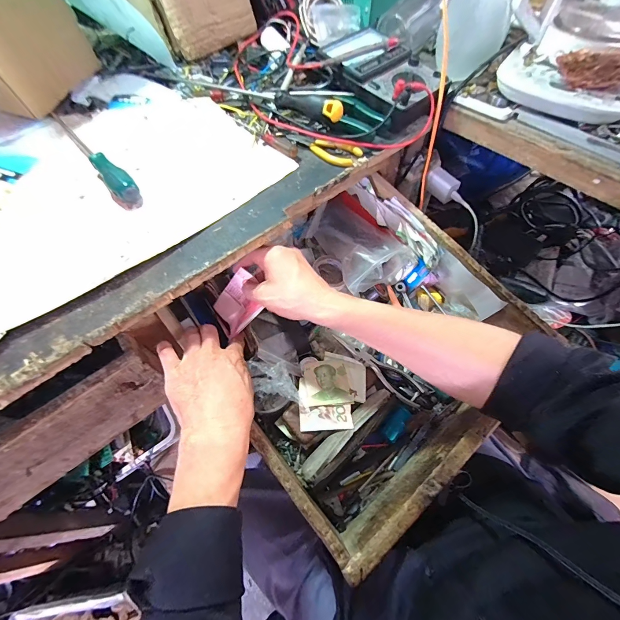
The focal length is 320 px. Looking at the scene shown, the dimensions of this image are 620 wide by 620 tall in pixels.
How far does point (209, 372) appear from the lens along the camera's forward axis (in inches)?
13.47

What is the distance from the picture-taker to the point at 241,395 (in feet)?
1.10

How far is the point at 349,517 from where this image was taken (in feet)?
1.37

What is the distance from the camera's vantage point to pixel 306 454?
45.0cm

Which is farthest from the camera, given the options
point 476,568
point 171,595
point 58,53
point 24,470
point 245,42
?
point 245,42

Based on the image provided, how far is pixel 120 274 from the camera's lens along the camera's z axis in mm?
342

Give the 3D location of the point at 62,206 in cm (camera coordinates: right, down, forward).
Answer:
(-30.5, -12.7, 39.8)

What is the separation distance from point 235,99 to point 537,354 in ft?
1.64

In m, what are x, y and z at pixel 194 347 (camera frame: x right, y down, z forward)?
(-0.133, 0.043, 0.371)

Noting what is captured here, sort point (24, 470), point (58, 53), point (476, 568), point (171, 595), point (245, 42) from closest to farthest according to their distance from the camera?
point (171, 595)
point (476, 568)
point (24, 470)
point (58, 53)
point (245, 42)

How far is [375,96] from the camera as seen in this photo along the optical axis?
0.42m

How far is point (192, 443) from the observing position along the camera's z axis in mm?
295

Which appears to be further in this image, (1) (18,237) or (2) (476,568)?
(1) (18,237)

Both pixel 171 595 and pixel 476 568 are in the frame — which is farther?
pixel 476 568

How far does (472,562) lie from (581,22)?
64.8 cm

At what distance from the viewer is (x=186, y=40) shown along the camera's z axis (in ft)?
1.62

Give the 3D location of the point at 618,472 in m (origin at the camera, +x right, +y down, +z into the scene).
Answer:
(0.224, 0.118, 0.234)

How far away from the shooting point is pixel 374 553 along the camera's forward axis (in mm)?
330

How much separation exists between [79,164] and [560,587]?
665mm

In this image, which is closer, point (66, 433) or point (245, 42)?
point (66, 433)

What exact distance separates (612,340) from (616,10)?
51.8cm

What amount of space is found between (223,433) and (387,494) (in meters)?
0.24

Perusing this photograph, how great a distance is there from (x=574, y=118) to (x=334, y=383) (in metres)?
0.44
